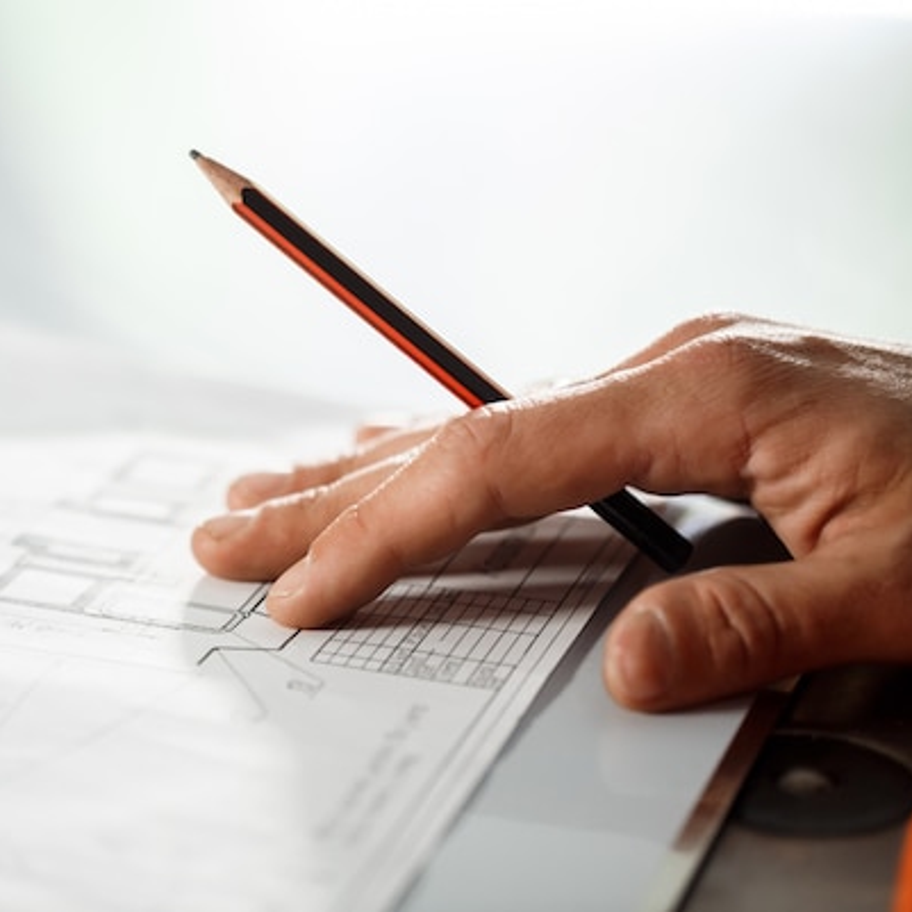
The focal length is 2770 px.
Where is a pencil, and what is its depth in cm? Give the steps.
Position in the image: (421, 342)
Opposite edges: (189, 155), (685, 560)
Size in the image = √((685 − 189)² + (560 − 155)²) = 640 px
Physical size ≈ 13.5 cm
Distance from the camera = focal length × physical size / size in the image = 2770 × 13.5 / 640 = 58.4 cm
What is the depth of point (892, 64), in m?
0.864
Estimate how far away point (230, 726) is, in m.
0.535
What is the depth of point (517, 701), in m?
0.539
